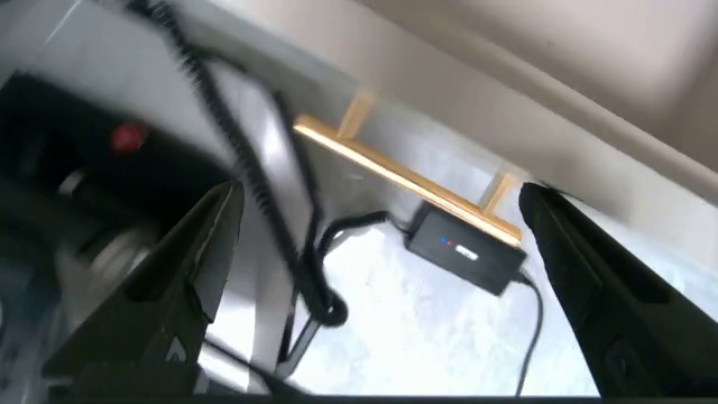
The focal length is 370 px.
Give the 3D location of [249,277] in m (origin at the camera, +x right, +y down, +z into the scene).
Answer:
(-0.138, 0.098, 0.479)

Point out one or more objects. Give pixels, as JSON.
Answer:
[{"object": "brass bar handle", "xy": [410, 185]}]

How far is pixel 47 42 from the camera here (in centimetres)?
40.4

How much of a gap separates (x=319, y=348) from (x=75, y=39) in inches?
27.19

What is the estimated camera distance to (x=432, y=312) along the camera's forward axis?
788 millimetres

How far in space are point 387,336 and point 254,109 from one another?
1.926 ft

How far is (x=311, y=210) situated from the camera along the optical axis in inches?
18.22

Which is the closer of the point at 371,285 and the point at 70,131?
the point at 70,131

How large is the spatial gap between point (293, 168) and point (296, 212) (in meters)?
0.056

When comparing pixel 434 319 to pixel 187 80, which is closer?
pixel 187 80

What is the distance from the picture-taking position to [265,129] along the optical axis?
1.368 ft

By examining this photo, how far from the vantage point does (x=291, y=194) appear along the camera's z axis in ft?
1.461

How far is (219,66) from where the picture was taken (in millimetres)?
398

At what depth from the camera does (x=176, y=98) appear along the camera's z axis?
41.6 centimetres

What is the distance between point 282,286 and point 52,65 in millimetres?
373

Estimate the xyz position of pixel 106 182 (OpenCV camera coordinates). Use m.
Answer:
(-0.311, -0.025, 0.456)

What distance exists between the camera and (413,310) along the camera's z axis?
78.7cm
